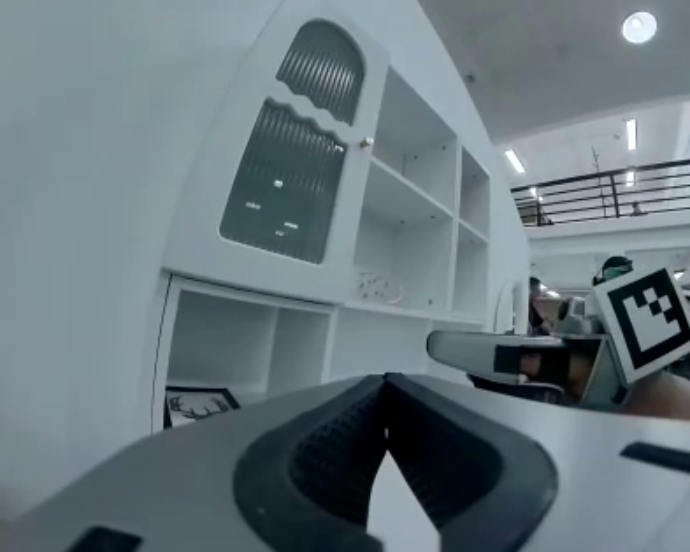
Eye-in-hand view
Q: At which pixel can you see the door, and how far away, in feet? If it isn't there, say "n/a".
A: (285, 173), 1.3 feet
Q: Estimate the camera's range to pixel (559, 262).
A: 13.0 feet.
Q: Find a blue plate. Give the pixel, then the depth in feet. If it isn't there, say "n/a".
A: n/a
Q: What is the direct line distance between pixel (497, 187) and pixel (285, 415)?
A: 6.7 feet.
